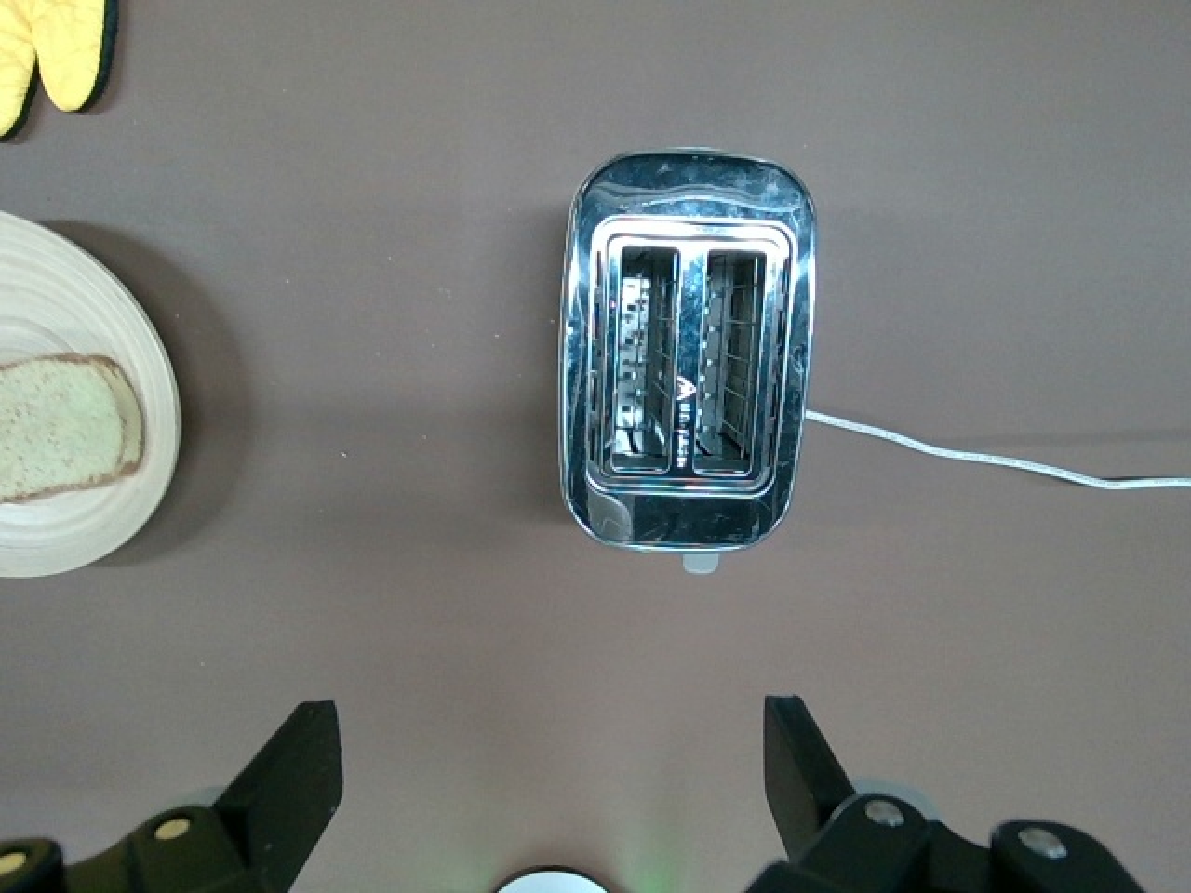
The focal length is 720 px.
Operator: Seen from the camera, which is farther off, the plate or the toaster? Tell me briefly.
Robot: the plate
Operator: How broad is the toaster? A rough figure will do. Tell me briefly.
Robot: Probably around 0.16 m.
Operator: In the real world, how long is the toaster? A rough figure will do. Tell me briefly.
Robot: I'd put the toaster at 0.24 m.
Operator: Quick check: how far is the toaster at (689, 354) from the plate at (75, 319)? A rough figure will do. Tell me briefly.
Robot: About 0.51 m, straight-line.
